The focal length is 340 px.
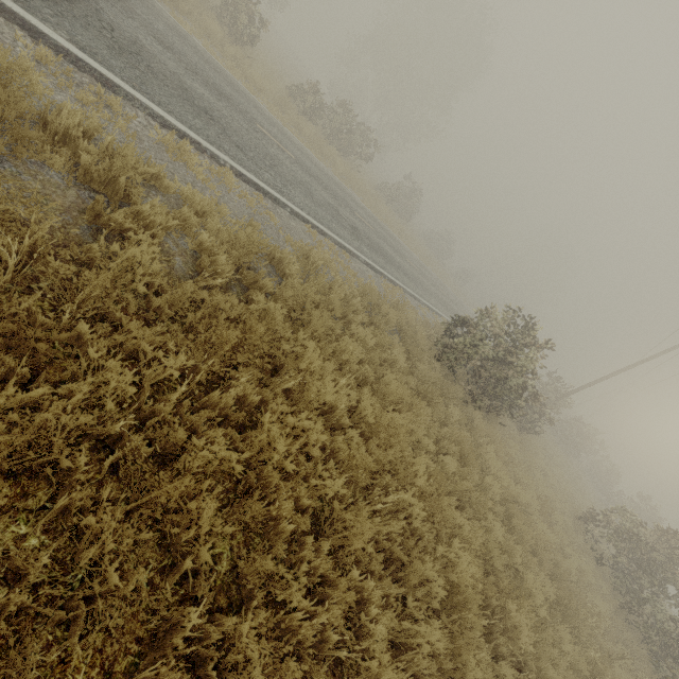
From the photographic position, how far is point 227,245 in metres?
5.33

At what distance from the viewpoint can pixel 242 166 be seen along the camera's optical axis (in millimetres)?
7816

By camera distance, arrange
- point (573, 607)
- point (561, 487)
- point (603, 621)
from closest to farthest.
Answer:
1. point (573, 607)
2. point (603, 621)
3. point (561, 487)

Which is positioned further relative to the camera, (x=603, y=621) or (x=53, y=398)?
(x=603, y=621)

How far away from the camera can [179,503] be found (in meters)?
2.55

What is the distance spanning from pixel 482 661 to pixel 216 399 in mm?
4966

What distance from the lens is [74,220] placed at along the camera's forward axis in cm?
363

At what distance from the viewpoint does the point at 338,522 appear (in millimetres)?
3793

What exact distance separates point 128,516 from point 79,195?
3.46 meters

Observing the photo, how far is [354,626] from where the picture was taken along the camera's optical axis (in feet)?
11.8

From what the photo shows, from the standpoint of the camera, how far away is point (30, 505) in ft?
7.34

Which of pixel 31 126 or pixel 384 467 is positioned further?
pixel 384 467

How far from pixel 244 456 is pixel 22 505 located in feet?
5.01

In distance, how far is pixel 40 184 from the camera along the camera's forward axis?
11.5 ft

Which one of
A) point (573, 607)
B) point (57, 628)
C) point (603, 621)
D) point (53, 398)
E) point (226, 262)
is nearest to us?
point (57, 628)

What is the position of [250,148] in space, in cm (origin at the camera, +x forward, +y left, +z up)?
(884, 231, 499)

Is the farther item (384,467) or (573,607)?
(573,607)

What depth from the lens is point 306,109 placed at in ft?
64.2

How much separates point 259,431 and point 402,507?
2847mm

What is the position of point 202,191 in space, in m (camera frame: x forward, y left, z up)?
(6.03, 2.44, 2.63)

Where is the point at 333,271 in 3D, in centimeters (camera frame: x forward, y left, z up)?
(905, 16, 183)
